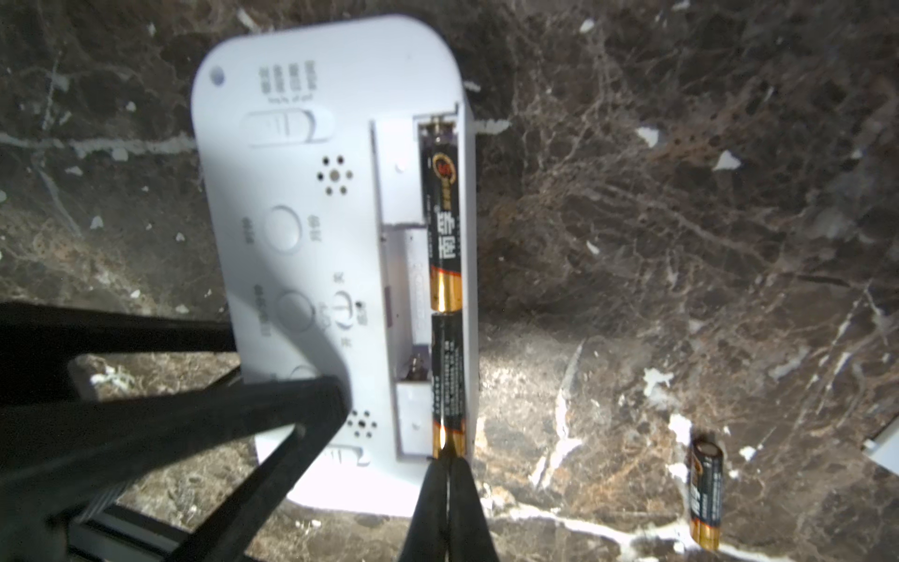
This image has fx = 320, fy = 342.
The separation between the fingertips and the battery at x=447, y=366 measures 0.030 m.
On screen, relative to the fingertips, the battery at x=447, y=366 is higher.
